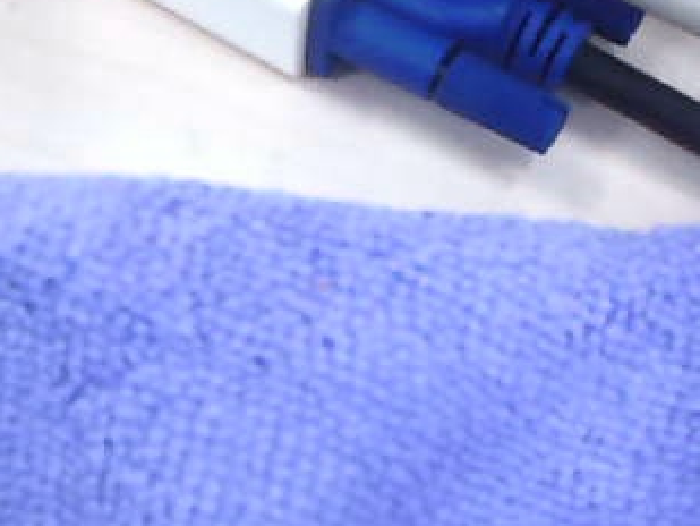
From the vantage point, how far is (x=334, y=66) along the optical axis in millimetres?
147

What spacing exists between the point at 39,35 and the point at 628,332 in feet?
0.292

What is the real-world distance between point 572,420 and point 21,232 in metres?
0.060

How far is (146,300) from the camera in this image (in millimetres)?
104

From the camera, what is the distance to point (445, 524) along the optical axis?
10.1cm

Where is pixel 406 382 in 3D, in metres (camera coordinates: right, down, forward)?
(0.006, 0.012, 0.105)

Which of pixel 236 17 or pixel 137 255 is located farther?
pixel 236 17

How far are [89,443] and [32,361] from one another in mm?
10

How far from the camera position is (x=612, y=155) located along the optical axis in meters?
0.144

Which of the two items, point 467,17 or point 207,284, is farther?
point 467,17

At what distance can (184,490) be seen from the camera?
98 millimetres

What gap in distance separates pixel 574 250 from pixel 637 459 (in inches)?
0.92

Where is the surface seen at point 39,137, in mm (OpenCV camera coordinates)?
(-41, -16, 136)

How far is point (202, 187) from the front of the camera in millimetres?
111

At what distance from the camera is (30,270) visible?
0.103 metres

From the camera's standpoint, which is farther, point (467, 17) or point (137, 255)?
point (467, 17)

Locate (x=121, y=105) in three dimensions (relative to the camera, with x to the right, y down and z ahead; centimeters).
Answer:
(-3.1, -2.1, 13.9)

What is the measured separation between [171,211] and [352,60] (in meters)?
0.046

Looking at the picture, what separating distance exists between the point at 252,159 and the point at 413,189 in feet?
0.071

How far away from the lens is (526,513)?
10.2 centimetres

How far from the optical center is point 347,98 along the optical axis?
0.144m
